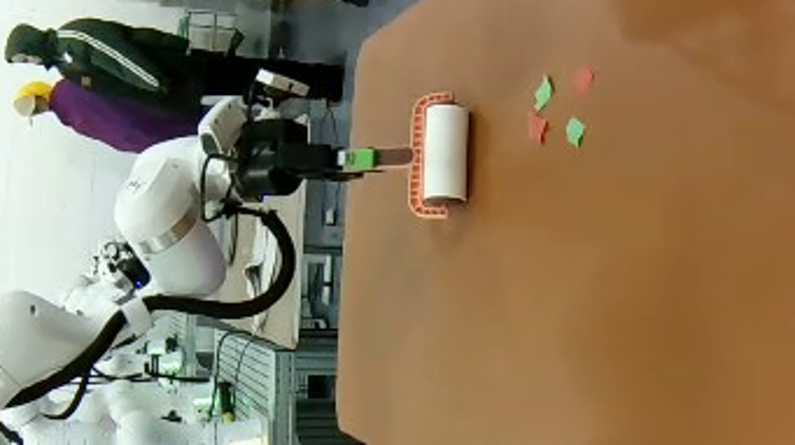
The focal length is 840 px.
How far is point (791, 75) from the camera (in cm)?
49.2
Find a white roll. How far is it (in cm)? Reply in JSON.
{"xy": [448, 124], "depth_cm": 87.2}
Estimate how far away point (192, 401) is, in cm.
253.9
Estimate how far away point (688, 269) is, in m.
0.585
